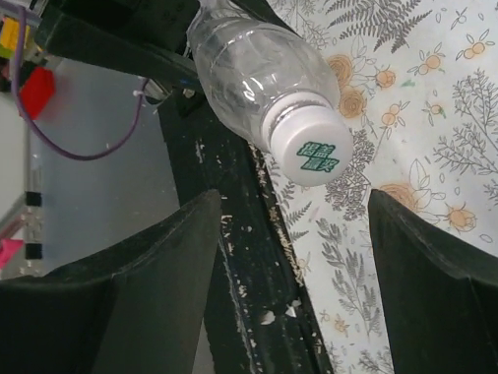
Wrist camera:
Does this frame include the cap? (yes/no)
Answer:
Yes.
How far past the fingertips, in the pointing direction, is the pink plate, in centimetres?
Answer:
Not in frame.
